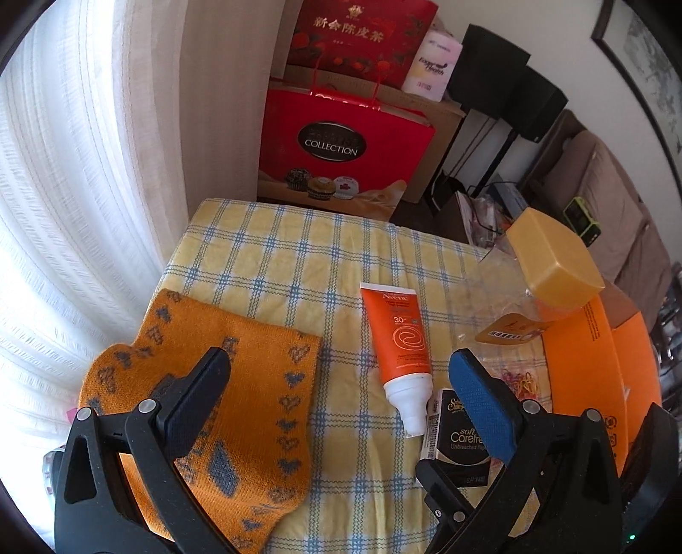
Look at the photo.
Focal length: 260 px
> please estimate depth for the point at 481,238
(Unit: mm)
559 mm or so.
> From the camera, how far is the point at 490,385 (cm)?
Somewhere near 7.5 cm.
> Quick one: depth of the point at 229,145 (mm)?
The point at 229,145 sits about 289 mm away.
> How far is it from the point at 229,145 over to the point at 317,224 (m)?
About 0.171 m apart.
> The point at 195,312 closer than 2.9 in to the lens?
no
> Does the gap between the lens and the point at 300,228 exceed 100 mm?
yes
